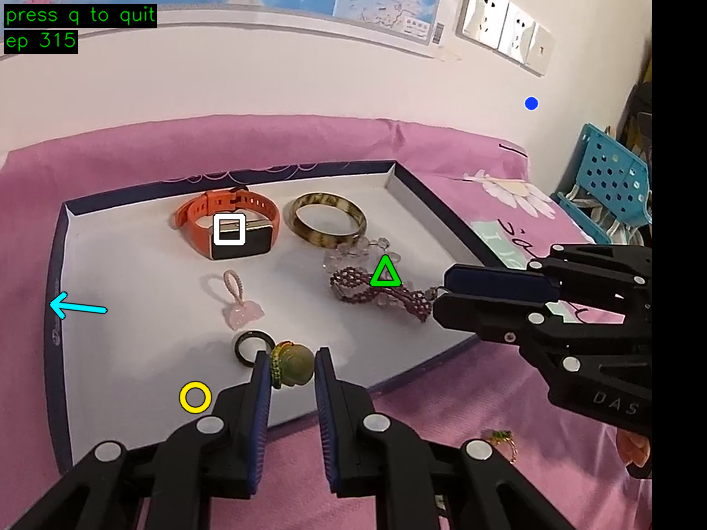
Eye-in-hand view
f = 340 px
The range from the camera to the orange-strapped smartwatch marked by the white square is 8.0 in.
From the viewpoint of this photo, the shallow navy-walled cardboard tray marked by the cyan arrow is 5.2 in away.
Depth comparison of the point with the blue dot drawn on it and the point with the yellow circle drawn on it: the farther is the point with the blue dot drawn on it.
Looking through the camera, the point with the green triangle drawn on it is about 9.2 in away.
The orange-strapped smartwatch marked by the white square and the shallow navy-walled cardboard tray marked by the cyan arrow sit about 4.6 in from each other.
